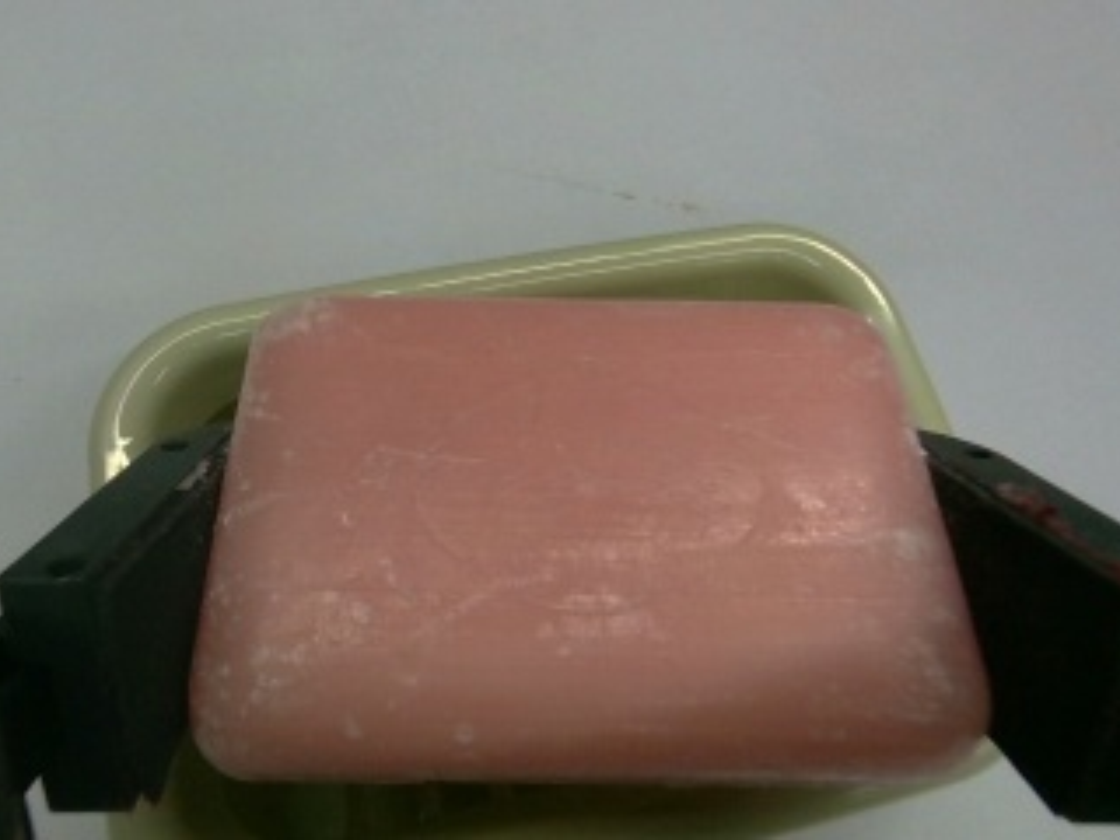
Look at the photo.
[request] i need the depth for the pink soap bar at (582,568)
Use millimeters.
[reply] 72 millimeters
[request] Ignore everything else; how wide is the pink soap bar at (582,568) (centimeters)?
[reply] 4.8 centimeters
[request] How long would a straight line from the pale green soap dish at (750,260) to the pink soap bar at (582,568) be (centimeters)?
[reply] 7.2 centimeters
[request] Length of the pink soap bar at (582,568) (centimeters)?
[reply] 7.2 centimeters
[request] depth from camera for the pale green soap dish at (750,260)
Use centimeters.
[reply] 12.1 centimeters
